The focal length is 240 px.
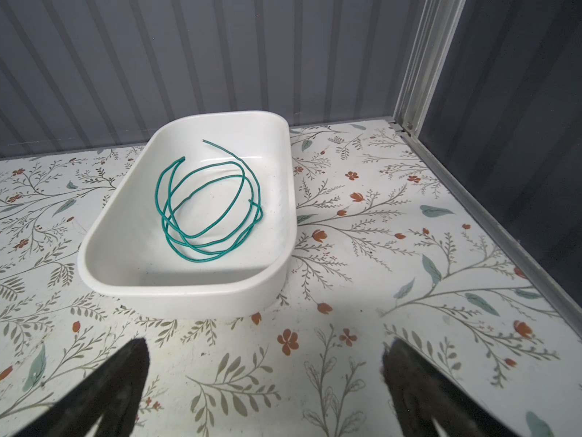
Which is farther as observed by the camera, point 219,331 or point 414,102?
point 414,102

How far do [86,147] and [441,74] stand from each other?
0.628m

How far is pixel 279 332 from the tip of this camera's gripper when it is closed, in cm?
10.7

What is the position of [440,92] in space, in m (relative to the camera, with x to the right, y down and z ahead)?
(0.233, -0.186, 0.406)

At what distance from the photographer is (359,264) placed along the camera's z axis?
0.780 feet

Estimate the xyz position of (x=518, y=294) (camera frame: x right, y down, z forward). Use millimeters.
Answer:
(184, 58, 221)

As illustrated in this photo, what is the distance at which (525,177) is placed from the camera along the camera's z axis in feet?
0.965

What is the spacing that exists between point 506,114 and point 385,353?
297 mm

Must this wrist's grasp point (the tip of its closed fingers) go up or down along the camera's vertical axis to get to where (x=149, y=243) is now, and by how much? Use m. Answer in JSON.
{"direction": "up", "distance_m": 0.025}

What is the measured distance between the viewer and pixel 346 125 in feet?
1.384

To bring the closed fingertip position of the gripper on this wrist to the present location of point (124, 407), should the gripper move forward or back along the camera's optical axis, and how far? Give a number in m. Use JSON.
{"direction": "back", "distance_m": 0.018}

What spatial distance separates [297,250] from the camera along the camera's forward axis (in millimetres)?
248

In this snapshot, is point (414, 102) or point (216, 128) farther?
point (414, 102)

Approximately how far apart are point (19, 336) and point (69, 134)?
369 millimetres

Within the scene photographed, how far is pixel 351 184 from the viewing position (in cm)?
31.7

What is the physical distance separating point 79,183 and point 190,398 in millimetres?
328

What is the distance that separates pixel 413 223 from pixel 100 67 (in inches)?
19.14

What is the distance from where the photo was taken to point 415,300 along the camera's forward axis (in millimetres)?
215

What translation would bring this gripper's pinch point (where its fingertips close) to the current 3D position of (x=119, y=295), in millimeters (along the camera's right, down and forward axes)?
(-97, -4, 49)

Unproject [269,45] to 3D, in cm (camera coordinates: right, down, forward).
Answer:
(-3.4, -24.9, 36.9)

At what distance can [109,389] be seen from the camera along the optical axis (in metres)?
0.069

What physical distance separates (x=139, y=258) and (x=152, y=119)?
0.297m

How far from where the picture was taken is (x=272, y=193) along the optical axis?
295 mm

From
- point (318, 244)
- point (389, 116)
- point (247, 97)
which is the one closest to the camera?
point (318, 244)

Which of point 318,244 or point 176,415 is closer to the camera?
point 176,415

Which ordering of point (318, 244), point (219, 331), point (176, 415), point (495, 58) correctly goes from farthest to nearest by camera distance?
point (495, 58) → point (318, 244) → point (219, 331) → point (176, 415)

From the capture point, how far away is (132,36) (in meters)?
0.331
